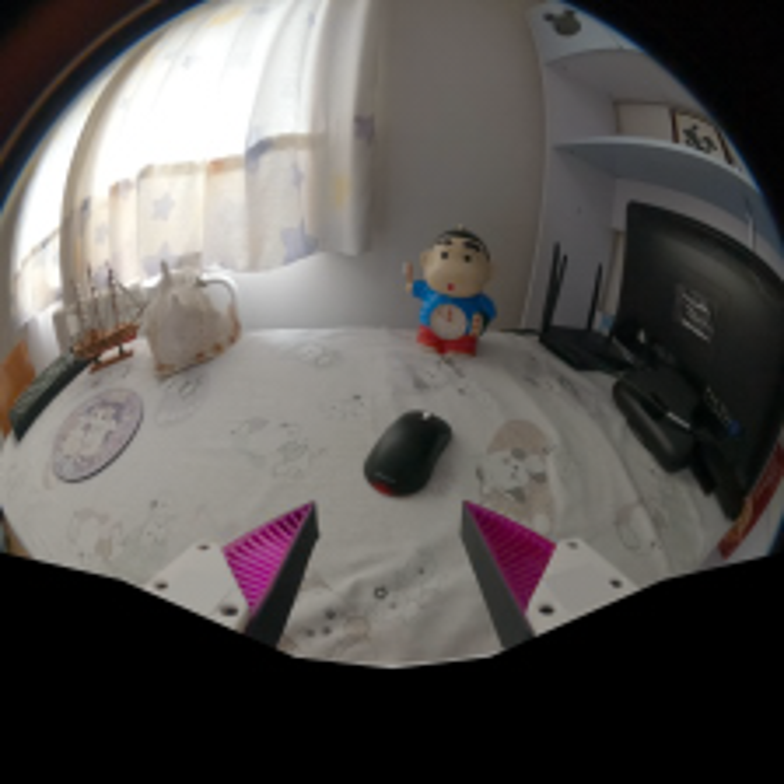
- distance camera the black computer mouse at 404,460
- 30.1 centimetres
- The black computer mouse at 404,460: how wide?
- 6.3 centimetres
